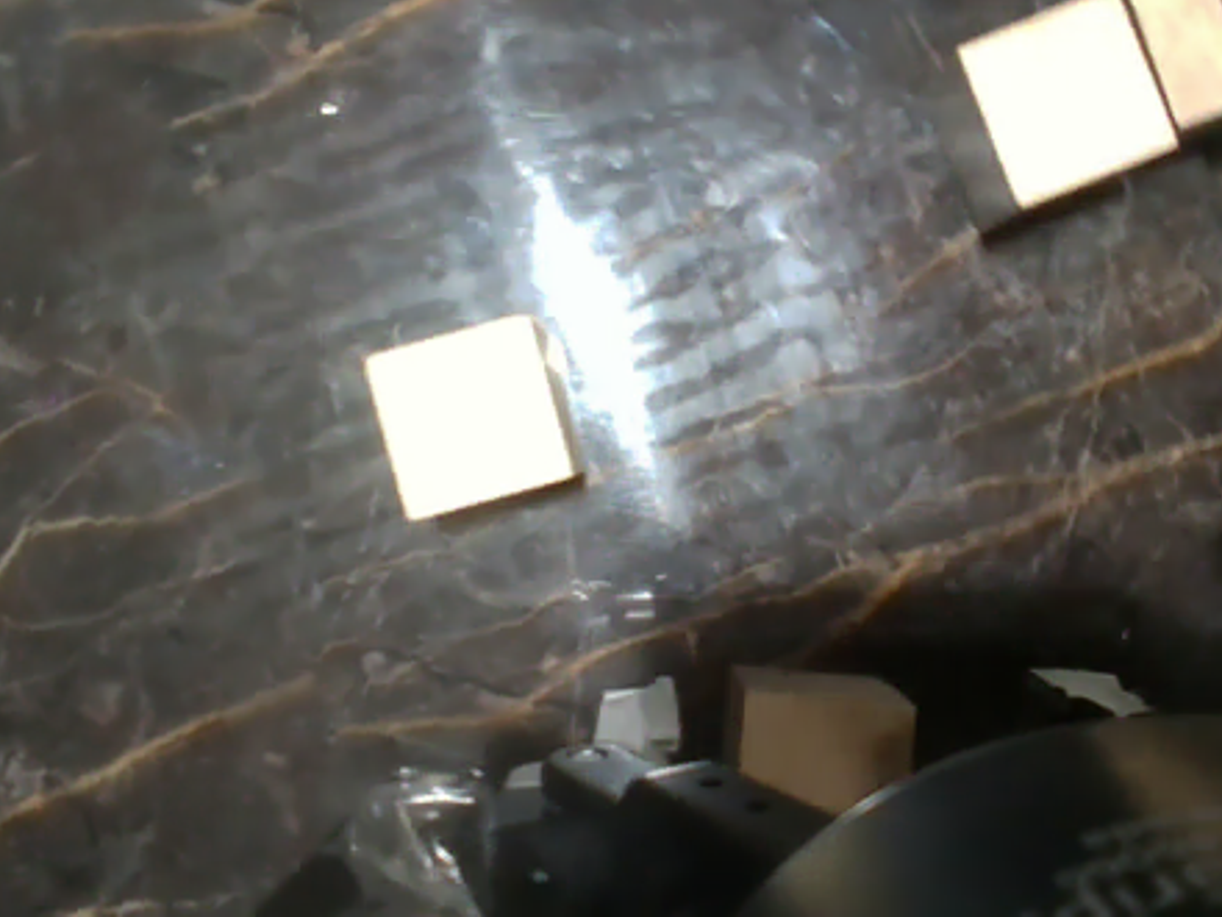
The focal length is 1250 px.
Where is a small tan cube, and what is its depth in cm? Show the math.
Position in the image: (465, 387)
Edge pixels: (384, 441), (563, 392)
Size in pixels = √((563 − 384)² + (441 − 392)²) = 186 px
Real size ≈ 3.2 cm
Depth = focal length × real size / size in pixels = 1250 × 3.2 / 186 = 21.5 cm
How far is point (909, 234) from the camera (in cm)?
24.8
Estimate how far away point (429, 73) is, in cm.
25.0
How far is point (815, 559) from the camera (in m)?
0.246
